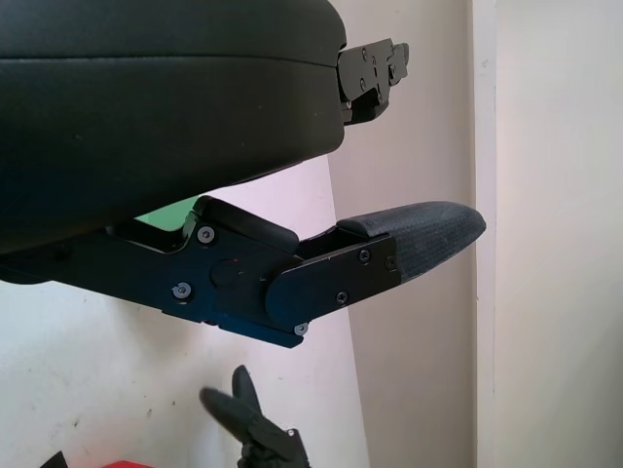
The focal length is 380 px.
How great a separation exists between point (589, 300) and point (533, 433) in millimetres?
271

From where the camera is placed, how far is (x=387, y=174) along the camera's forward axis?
0.590 m

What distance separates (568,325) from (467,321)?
0.494ft

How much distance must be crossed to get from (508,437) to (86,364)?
0.747 meters

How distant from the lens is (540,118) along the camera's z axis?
52.4 centimetres

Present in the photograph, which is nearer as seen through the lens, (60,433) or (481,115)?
(60,433)

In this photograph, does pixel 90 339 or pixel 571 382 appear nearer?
pixel 90 339

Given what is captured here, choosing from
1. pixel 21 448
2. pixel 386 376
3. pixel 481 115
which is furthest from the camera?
pixel 386 376

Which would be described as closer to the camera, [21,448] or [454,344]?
[21,448]

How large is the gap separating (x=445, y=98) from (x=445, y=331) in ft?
1.236

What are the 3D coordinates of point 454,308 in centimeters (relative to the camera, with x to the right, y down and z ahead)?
(23.9, 12.9, 63.3)

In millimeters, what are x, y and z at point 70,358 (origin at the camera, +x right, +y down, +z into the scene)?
(-126, 67, 198)

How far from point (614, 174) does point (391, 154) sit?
302mm

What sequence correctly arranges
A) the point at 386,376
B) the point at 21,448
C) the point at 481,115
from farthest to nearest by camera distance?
the point at 386,376
the point at 481,115
the point at 21,448

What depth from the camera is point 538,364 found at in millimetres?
634

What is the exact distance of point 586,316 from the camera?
58.8cm

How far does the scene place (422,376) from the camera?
69.1 centimetres

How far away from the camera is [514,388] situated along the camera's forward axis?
2.164 ft

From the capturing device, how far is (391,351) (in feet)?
2.269

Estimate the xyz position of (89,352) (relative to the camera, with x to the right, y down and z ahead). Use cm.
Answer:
(-12.2, 6.7, 20.9)

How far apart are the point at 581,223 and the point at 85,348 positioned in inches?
24.56

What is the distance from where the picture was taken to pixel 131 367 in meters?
0.235

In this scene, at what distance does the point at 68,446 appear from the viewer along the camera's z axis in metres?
0.194
